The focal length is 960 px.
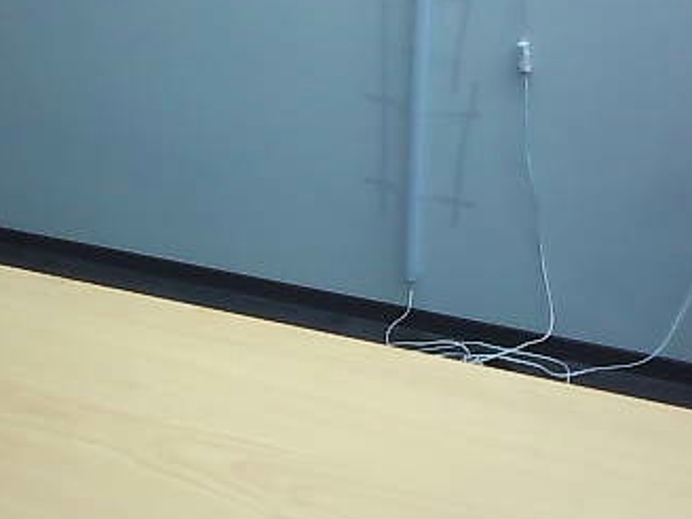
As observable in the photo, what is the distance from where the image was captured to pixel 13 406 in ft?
2.516

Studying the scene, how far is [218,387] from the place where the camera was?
79.7 cm

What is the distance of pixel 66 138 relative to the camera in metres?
2.541

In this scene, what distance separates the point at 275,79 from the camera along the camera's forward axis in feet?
7.339

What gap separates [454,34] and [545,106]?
243mm

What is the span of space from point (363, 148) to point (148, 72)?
1.901 ft

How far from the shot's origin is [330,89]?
2.199m

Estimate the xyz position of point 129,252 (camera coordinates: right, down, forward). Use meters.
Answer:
(-0.608, -0.021, 2.662)

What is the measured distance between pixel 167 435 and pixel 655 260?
1608 millimetres

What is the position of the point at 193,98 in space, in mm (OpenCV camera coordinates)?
(-377, -399, 2339)

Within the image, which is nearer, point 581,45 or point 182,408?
point 182,408

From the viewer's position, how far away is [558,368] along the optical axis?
7.557ft

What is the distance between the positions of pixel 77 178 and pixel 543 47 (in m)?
1.316

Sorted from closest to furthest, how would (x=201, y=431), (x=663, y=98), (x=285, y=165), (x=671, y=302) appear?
(x=201, y=431)
(x=663, y=98)
(x=671, y=302)
(x=285, y=165)

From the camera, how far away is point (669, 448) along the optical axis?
74.0cm

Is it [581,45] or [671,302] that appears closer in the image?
[581,45]

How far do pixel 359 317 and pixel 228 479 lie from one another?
5.885 feet

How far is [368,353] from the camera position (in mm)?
846

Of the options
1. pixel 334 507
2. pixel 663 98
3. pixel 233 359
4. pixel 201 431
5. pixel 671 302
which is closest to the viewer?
pixel 334 507

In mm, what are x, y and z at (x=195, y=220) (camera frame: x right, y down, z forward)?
(-402, -104, 2530)

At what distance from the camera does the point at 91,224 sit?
2671 mm

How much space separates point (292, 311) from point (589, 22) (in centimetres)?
104.7

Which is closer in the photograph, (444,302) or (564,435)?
(564,435)
